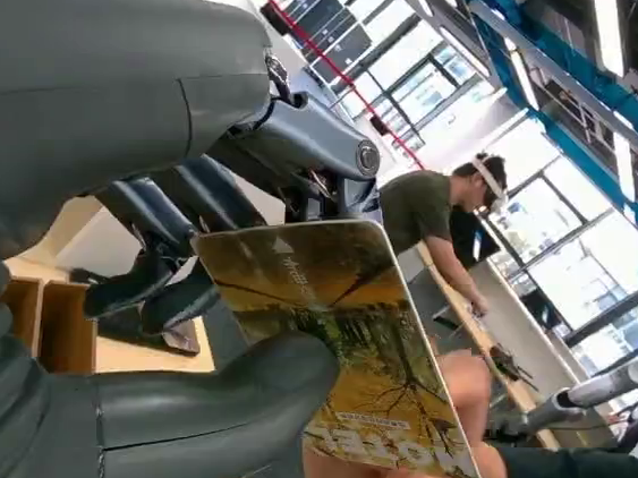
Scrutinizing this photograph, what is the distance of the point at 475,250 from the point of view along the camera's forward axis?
9.267ft

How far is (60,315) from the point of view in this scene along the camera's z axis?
14.00 inches

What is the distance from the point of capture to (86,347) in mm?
335

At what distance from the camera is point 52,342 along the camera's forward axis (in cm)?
35.3

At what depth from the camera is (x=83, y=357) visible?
332 millimetres

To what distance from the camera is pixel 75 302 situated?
13.94 inches
